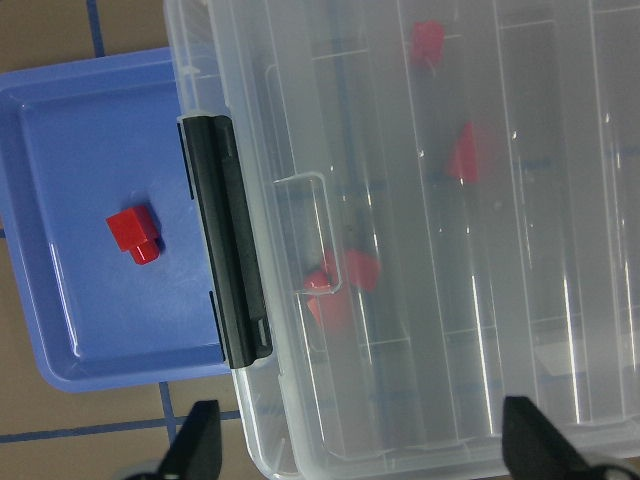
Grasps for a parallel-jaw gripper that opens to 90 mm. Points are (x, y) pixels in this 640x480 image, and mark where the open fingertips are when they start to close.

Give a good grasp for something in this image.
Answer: [[109, 245], [168, 218]]

